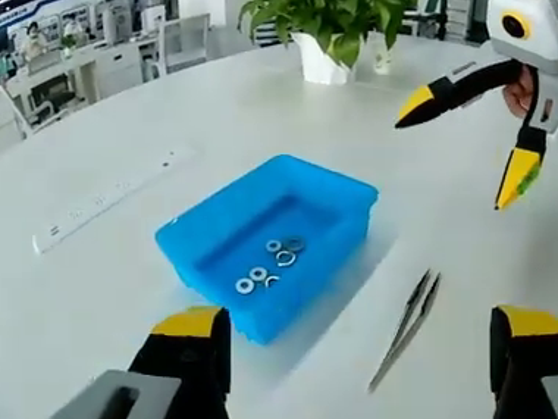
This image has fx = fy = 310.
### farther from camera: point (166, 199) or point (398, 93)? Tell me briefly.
Point (398, 93) sits farther back.

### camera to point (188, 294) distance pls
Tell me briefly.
The depth is 26.2 cm.

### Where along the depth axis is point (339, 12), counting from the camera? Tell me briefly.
I'd say 53.7 cm.

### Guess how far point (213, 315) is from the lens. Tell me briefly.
Roughly 10.4 cm from the viewpoint.

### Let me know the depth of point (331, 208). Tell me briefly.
The depth is 31.4 cm.

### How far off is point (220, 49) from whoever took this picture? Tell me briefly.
Roughly 275.7 cm.

